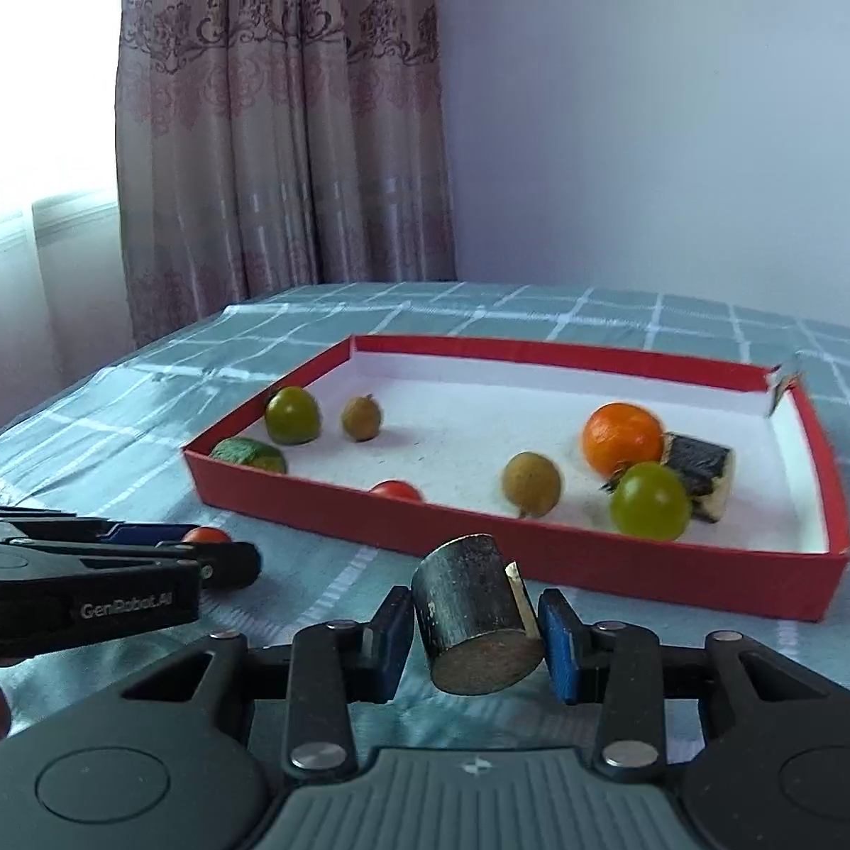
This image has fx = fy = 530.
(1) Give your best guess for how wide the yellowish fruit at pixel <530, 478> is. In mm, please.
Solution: I'd estimate 27 mm.
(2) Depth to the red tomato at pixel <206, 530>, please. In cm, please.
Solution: Estimated at 20.7 cm.
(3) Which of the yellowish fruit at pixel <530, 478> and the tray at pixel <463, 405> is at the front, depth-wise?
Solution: It looks like the yellowish fruit is nearer.
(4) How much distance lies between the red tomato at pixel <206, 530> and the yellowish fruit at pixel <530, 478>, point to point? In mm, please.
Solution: It's about 145 mm.
